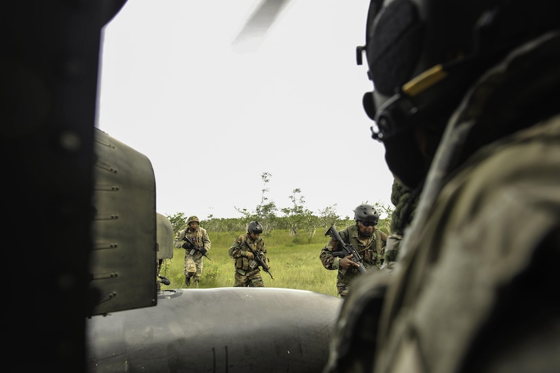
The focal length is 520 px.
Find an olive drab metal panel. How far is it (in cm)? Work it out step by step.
Pixel: (122, 228)
Endpoints: (121, 142), (123, 309)
Apparent size = √((123 − 121)² + (309 − 142)²) = 167 px
Real size ≈ 94.1 cm
Distance from the camera = focal length × real size ÷ apparent size = 520 × 94.1 ÷ 167 = 293.0 cm
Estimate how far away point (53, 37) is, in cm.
212.6
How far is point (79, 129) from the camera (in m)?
2.13
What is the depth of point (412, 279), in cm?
191.5
